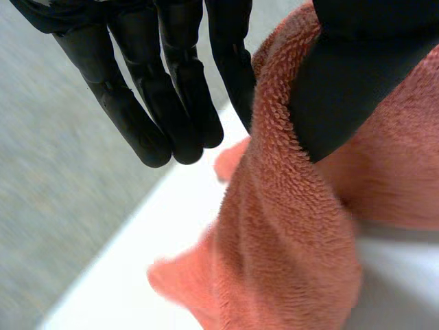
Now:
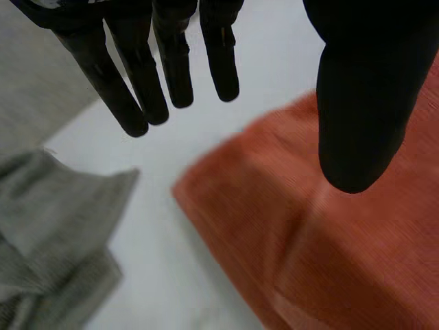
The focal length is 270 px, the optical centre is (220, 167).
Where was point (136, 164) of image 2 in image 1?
out of view
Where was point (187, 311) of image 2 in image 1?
out of view
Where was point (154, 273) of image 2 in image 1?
out of view
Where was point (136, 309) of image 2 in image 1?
out of view
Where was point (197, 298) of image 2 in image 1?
out of view
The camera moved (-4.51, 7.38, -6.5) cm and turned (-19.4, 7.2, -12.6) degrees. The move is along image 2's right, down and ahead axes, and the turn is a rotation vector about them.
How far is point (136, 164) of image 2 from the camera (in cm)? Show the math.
In image 1: out of view, so can't triangulate
Depth ≈ 33.3 cm
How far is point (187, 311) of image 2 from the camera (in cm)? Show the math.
In image 1: out of view, so can't triangulate
Depth ≈ 22.5 cm
